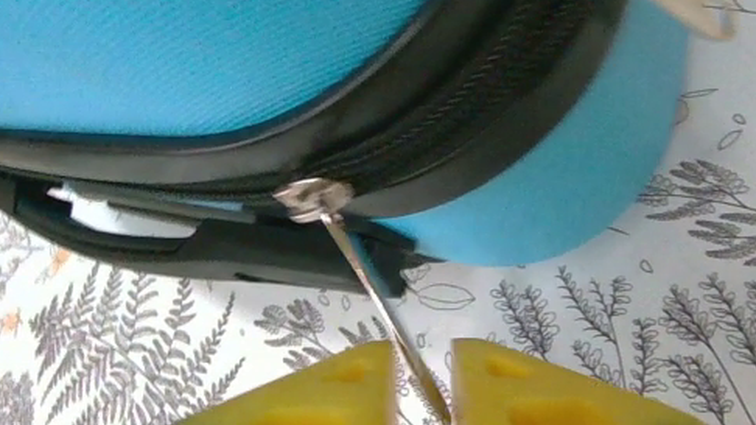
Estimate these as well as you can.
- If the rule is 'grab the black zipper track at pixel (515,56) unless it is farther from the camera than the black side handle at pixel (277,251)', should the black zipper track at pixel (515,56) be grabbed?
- Yes.
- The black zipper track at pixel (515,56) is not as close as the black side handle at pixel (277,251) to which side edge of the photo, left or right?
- Left.
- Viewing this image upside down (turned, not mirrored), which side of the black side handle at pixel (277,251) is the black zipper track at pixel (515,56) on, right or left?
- Left.
